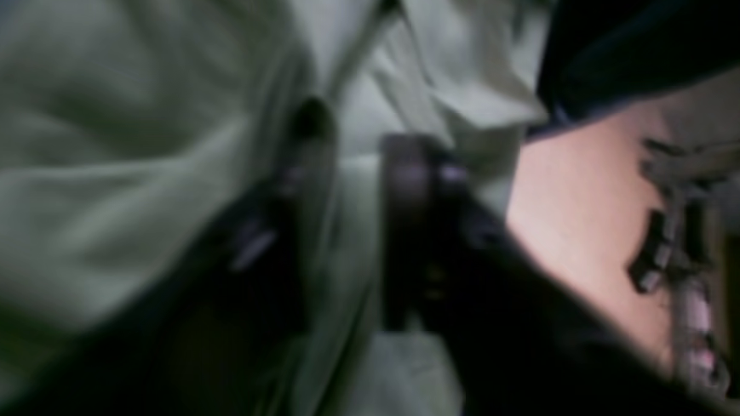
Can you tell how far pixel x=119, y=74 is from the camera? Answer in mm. 122
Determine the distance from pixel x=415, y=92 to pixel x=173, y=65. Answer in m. 0.090
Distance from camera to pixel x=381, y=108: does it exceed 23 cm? nope
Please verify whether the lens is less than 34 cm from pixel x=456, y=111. yep
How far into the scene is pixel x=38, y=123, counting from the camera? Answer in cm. 11.0
